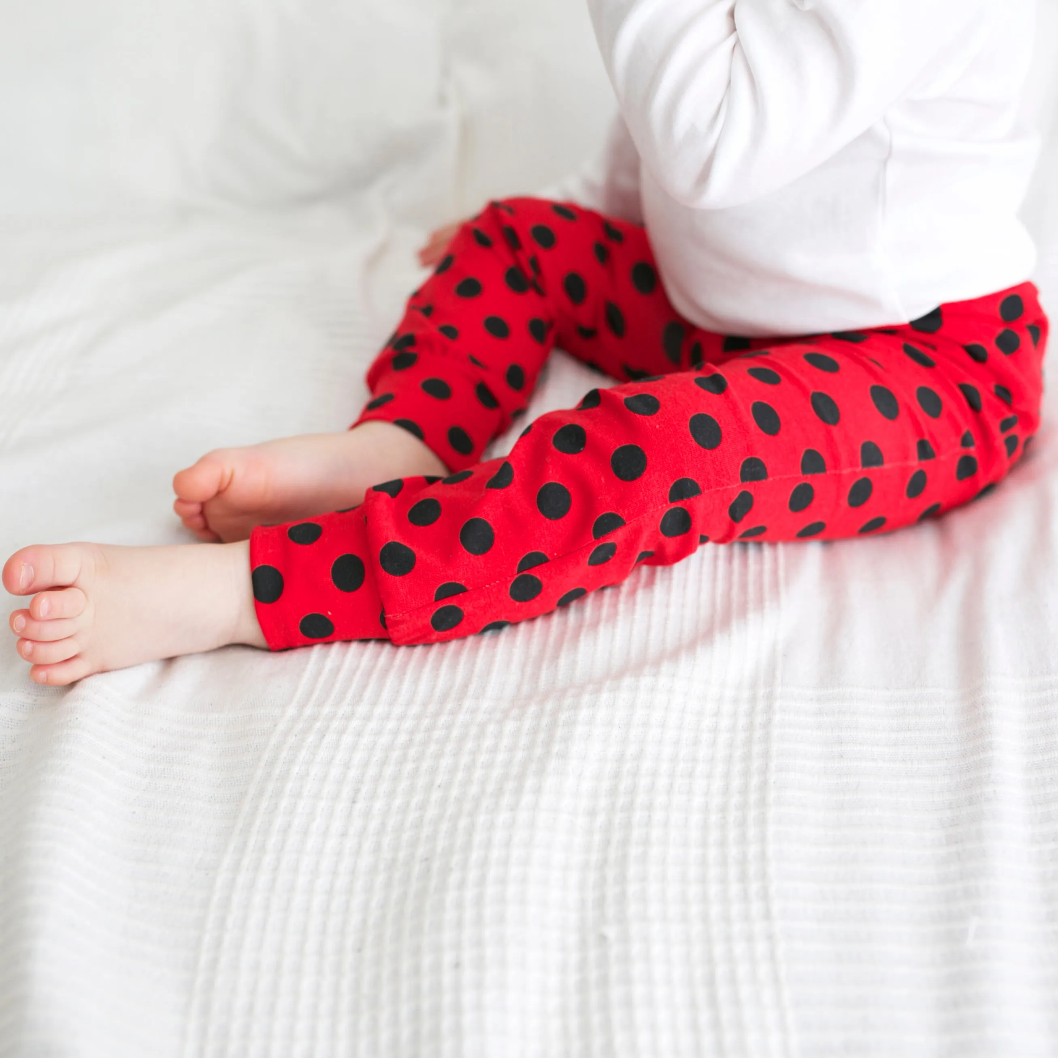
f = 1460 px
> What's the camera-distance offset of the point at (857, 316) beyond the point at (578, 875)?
19cm, approximately.
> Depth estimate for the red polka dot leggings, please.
Maybe 66cm.
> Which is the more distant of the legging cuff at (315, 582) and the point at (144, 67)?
Looks like the point at (144, 67).
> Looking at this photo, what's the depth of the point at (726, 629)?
Roughly 66cm.
